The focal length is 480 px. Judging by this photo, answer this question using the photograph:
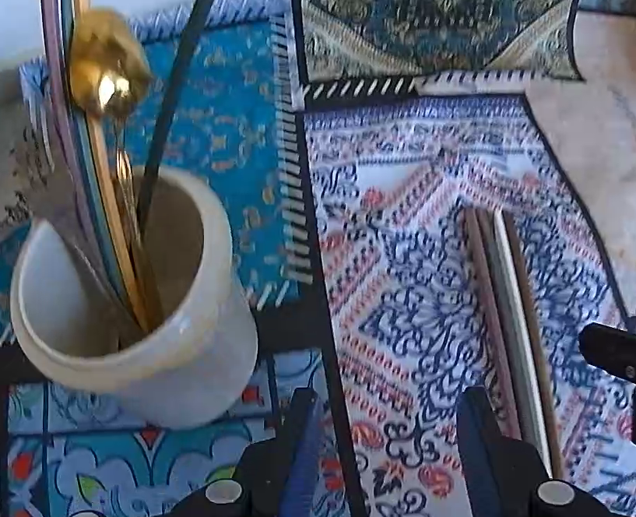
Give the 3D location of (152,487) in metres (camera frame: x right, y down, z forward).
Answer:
(-0.084, 0.108, 0.203)

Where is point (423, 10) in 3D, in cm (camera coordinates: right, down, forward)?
(7.8, -20.2, 34.4)

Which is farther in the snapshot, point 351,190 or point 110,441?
point 351,190

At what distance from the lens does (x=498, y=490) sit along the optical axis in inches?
2.90

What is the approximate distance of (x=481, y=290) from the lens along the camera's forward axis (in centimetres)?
24.9

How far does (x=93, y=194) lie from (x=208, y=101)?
19.0cm

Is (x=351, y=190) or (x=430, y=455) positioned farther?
(x=351, y=190)

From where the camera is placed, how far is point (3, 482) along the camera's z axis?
0.669 feet

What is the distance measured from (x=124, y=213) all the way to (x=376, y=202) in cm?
15.3

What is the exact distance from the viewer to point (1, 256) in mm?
282

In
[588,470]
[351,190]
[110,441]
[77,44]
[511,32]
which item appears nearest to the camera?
[77,44]

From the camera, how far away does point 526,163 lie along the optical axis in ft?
0.98

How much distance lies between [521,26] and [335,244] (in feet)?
0.88

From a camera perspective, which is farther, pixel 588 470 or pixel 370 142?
pixel 370 142

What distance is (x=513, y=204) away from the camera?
0.916 ft

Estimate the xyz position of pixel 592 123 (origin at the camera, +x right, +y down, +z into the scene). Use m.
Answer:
(0.208, -0.108, 0.315)

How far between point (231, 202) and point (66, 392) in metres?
0.15

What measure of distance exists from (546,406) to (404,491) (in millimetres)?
83

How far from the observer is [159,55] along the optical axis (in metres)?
0.36

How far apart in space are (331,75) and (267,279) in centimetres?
17.9

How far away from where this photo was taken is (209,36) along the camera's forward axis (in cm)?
35.2

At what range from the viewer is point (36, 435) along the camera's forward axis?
21.8cm

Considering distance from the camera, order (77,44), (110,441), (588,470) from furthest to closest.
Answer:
1. (110,441)
2. (588,470)
3. (77,44)
